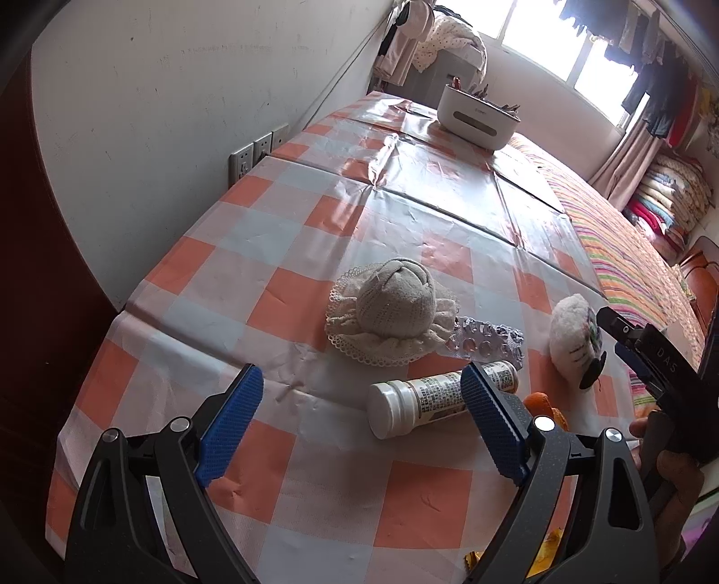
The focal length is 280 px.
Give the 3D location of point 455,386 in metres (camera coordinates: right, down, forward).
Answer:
(0.054, 0.052, 0.147)

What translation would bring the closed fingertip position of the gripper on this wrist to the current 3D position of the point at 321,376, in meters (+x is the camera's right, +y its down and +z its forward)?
(-0.023, 0.015, 0.033)

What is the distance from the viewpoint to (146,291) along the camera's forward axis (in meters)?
0.160

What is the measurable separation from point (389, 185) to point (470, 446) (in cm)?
29.5

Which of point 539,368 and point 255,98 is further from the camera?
point 255,98

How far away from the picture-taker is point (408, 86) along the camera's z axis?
1.490 meters

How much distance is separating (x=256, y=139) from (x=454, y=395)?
2.199 feet

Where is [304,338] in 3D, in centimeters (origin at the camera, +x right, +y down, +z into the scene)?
(-3.6, 2.8, 17.6)

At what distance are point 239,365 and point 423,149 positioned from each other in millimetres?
466

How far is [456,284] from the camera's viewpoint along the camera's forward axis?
0.799ft

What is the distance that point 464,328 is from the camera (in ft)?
0.627

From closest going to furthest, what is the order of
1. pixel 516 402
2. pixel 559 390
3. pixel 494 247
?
pixel 516 402 → pixel 559 390 → pixel 494 247

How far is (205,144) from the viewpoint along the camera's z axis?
1.307 feet

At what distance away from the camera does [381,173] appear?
13.42 inches

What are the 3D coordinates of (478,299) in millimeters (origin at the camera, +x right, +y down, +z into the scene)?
(108, 4, 239)

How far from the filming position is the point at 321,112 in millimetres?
825

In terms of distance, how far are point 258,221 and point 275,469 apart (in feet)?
0.652

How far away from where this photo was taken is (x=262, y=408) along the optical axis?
141 millimetres

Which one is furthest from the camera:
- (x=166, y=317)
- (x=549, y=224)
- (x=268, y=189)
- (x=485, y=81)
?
(x=485, y=81)

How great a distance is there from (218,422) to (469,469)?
6.02 inches

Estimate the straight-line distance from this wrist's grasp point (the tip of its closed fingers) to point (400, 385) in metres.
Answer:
0.028

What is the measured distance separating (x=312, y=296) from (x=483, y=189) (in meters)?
0.362

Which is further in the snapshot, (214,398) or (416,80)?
(416,80)

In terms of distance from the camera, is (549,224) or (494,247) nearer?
(494,247)

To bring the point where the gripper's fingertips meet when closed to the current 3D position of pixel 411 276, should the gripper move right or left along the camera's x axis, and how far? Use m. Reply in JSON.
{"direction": "right", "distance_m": 0.032}

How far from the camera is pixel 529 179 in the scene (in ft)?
1.812

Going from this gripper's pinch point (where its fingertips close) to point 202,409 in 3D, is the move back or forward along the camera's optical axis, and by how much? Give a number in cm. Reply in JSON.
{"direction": "back", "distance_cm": 5.2}
